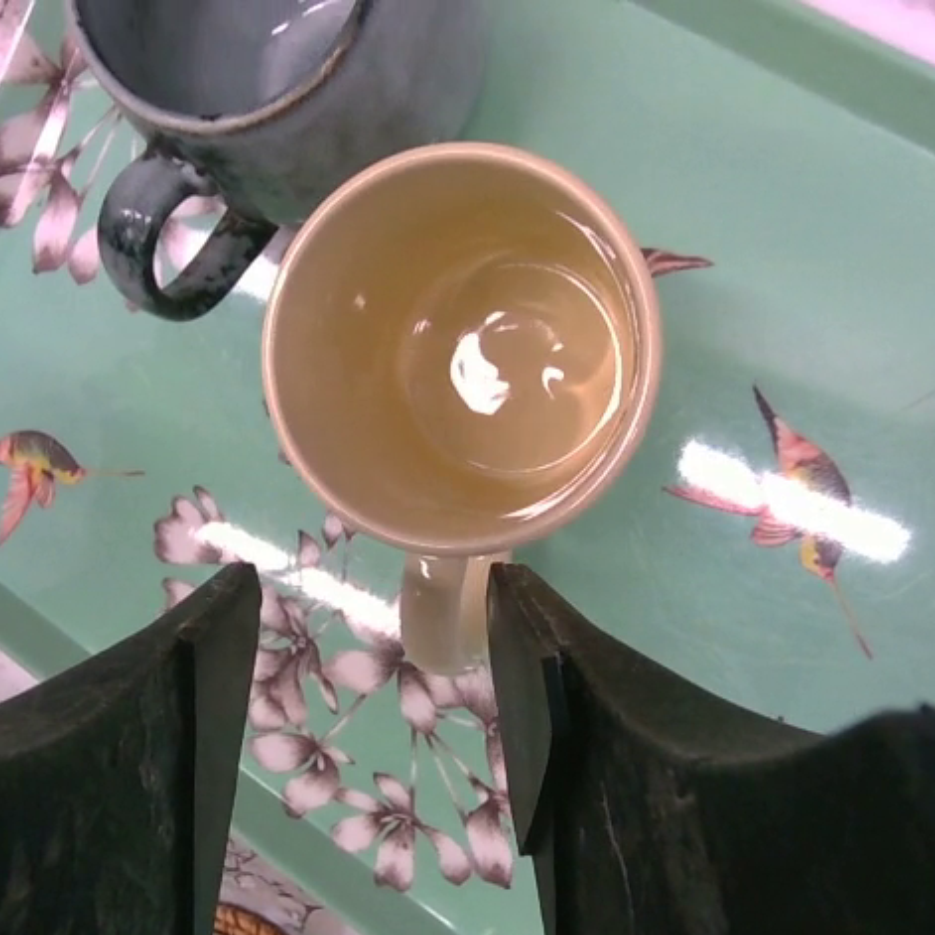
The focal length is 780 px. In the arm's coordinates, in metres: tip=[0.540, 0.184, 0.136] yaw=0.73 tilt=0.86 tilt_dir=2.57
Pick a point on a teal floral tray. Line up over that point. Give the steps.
Teal floral tray: at (848, 411)
Spot straight below the gripper: (396, 562)
Offset right in the picture ~ 0.107 m
Offset up in the picture ~ 0.033 m
Picture right, in the arm's axes = (cos(yaw), sin(yaw)) = (cos(0.73), sin(0.73)) = (0.745, 0.667)
Picture up, in the arm's axes = (-sin(yaw), cos(yaw)) = (-0.667, 0.745)
Move = offset right * picture right + offset up * picture up = 0.107 * (0.745, 0.667) + 0.033 * (-0.667, 0.745) = (0.058, 0.096) m
Goal = tip + move = (0.540, 0.184) + (0.058, 0.096) = (0.598, 0.280) m
Length of the move = sqrt(0.058**2 + 0.096**2) = 0.112 m
Lined up to begin with (within 0.02 m)? 0.112 >= 0.02, so no
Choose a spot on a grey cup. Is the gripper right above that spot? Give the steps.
Grey cup: at (267, 74)
Spot straight below the gripper: (396, 562)
Offset right in the picture ~ -0.065 m
Offset up in the picture ~ 0.142 m
Picture right, in the arm's axes = (cos(yaw), sin(yaw)) = (cos(0.73), sin(0.73)) = (0.745, 0.667)
Picture up, in the arm's axes = (-sin(yaw), cos(yaw)) = (-0.667, 0.745)
Move = offset right * picture right + offset up * picture up = -0.065 * (0.745, 0.667) + 0.142 * (-0.667, 0.745) = (-0.143, 0.062) m
Goal = tip + move = (0.540, 0.184) + (-0.143, 0.062) = (0.397, 0.246) m
Length of the move = sqrt((-0.143)**2 + 0.062**2) = 0.156 m
Lined up (within 0.02 m)? 0.156 >= 0.02, so no
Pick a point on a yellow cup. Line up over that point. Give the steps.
Yellow cup: at (465, 318)
Spot straight below the gripper: (396, 562)
Offset right in the picture ~ 0.002 m
Offset up in the picture ~ 0.059 m
Picture right, in the arm's axes = (cos(yaw), sin(yaw)) = (cos(0.73), sin(0.73)) = (0.745, 0.667)
Picture up, in the arm's axes = (-sin(yaw), cos(yaw)) = (-0.667, 0.745)
Move = offset right * picture right + offset up * picture up = 0.002 * (0.745, 0.667) + 0.059 * (-0.667, 0.745) = (-0.038, 0.045) m
Goal = tip + move = (0.540, 0.184) + (-0.038, 0.045) = (0.502, 0.229) m
Length of the move = sqrt((-0.038)**2 + 0.045**2) = 0.059 m
Lined up to begin with (within 0.02 m)? 0.059 >= 0.02, so no
